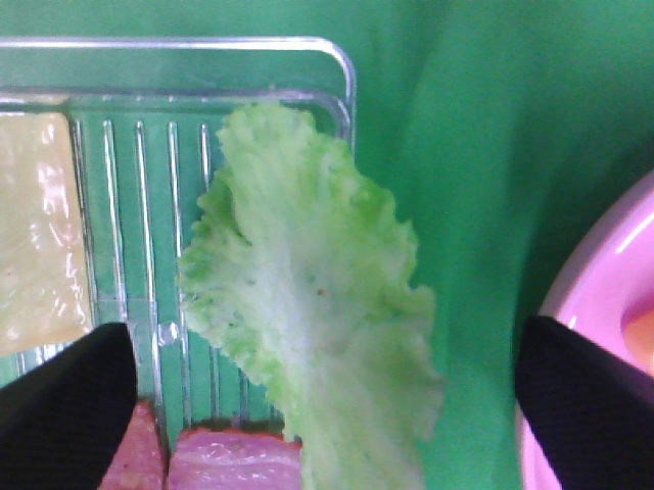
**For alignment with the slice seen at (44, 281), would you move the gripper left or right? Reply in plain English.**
Left, as far as I can tell.

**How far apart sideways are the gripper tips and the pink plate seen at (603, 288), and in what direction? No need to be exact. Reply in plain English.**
91 mm right.

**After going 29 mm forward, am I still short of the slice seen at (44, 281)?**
yep

